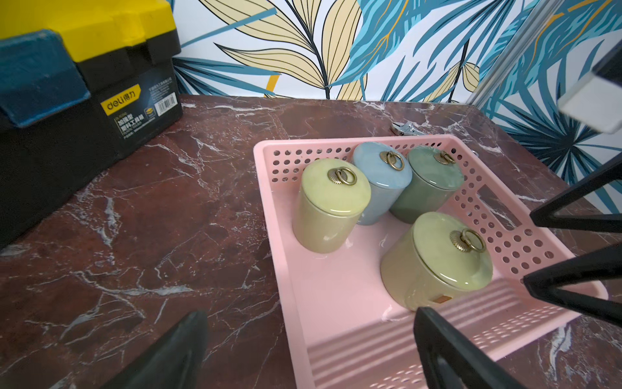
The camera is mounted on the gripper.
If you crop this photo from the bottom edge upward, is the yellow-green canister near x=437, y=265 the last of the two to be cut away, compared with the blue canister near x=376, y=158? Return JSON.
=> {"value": "no"}
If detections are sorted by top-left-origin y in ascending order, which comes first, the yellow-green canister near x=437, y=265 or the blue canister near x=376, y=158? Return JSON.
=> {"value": "the blue canister"}
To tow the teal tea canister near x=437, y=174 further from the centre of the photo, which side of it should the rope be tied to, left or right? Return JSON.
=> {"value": "right"}
